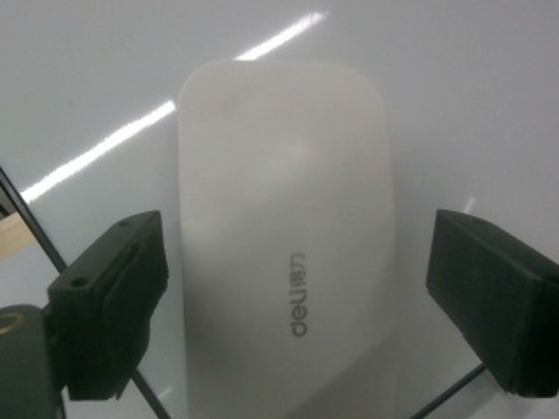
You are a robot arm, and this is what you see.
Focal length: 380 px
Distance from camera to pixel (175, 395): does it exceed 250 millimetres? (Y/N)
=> N.
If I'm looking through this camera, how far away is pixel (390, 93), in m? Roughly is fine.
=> Approximately 0.14 metres.
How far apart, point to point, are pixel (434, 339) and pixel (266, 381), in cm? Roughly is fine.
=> Approximately 8 centimetres.
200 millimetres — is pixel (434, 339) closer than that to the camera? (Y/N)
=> Y.
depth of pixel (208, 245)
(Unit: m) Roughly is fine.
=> Approximately 0.09 metres.
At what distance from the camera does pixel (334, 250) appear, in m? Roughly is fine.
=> Approximately 0.11 metres.
